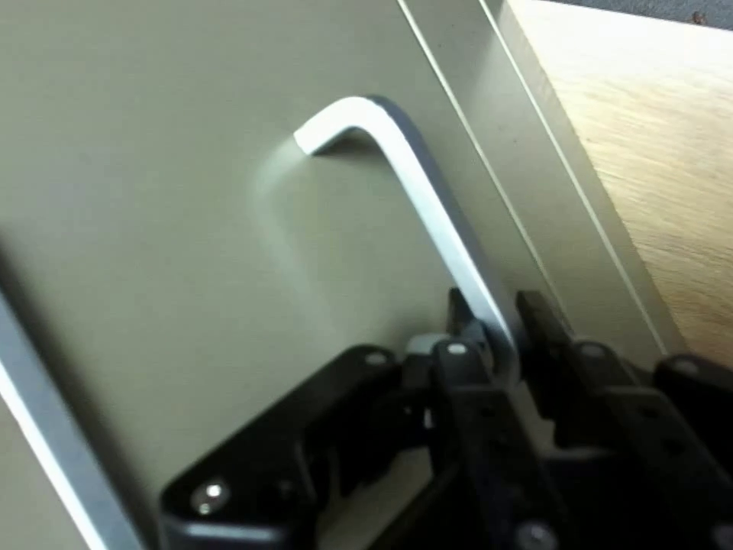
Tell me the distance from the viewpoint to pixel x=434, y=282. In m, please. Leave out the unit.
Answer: 0.190
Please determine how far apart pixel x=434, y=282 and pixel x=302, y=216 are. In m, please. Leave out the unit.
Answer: 0.054
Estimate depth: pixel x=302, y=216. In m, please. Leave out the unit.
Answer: 0.162
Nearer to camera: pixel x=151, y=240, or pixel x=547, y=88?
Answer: pixel x=151, y=240
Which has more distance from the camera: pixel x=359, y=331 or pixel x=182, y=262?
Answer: pixel x=359, y=331
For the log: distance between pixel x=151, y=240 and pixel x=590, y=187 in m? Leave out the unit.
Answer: 0.259
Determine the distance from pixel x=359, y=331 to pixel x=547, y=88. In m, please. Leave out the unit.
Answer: 0.228
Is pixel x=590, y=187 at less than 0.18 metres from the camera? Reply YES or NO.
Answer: NO
